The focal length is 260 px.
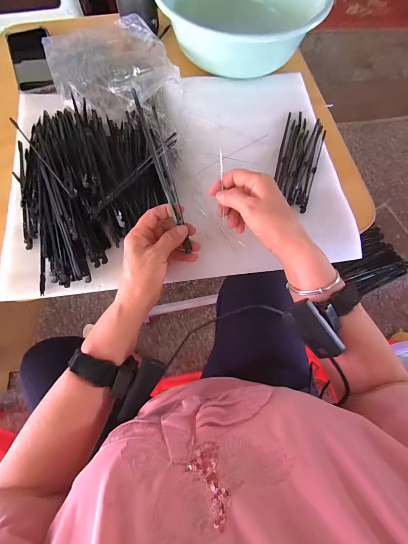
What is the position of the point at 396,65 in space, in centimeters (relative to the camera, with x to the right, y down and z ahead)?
(105.6, -113.2, 143.4)

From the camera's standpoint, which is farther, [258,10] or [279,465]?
[258,10]

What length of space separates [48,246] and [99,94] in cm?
28.2

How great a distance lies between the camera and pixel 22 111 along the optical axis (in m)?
0.45

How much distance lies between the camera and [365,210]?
41.9cm

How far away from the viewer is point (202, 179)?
0.41m

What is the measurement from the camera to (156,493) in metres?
0.18

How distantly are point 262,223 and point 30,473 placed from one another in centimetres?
34.8

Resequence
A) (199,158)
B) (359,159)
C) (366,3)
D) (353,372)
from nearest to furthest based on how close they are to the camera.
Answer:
(353,372), (199,158), (359,159), (366,3)

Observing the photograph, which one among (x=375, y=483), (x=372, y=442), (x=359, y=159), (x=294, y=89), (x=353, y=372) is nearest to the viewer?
(x=375, y=483)

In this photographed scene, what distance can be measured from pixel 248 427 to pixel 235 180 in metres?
0.27

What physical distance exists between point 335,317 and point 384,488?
0.16 metres

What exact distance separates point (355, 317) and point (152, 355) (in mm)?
854

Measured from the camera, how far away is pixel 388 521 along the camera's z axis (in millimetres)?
153

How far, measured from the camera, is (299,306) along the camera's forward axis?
0.30 m

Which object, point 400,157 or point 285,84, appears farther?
point 400,157

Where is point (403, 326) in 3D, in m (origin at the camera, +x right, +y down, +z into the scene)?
(0.829, 0.225, 1.089)

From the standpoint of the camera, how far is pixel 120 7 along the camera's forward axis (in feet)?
1.61

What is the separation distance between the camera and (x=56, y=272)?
0.35 m

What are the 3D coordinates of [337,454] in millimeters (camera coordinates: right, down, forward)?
(99, 135, 193)

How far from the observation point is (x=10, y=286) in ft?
1.15

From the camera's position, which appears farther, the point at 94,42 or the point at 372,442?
the point at 94,42

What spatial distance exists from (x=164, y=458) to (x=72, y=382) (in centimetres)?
13.5
